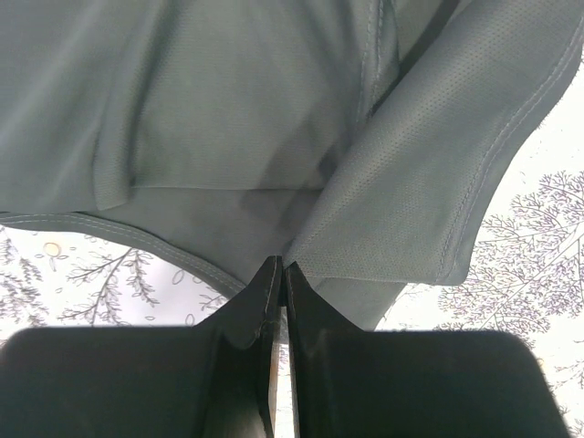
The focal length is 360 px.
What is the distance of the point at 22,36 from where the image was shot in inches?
5.92

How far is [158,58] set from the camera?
6.06 inches

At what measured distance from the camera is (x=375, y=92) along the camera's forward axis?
0.152 m

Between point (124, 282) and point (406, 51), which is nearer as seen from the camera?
point (406, 51)

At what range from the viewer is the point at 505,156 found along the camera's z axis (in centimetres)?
14.9

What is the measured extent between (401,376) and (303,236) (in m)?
0.111

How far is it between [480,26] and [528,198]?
0.337 ft

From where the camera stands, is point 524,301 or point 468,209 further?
point 524,301

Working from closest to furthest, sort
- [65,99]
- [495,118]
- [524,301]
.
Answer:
[495,118] < [65,99] < [524,301]

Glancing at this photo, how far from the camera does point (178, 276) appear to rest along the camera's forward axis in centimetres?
20.3

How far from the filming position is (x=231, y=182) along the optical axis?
0.586ft

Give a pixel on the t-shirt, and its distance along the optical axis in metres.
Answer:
[392,219], 0.144 metres

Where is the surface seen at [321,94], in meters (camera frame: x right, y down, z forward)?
(0.017, -0.057, 0.160)

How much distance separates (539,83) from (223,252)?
0.159 metres

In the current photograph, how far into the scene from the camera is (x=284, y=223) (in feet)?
0.617

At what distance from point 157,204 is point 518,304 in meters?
0.216

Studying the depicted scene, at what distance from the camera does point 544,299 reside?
0.211 m

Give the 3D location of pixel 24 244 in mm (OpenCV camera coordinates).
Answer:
(-143, 12, 194)
